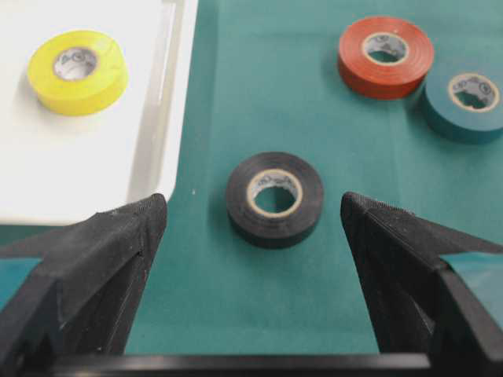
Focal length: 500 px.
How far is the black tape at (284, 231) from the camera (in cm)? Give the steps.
Real span ≈ 6.4 cm
Opposite edges: (226, 200), (322, 200)
Apparent span = 322 − 226 = 96 px
Depth = focal length × real span / apparent span = 500 × 6.4 / 96 = 33.3 cm
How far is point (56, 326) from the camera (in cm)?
9.1
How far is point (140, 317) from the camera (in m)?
0.314
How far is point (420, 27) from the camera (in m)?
0.435
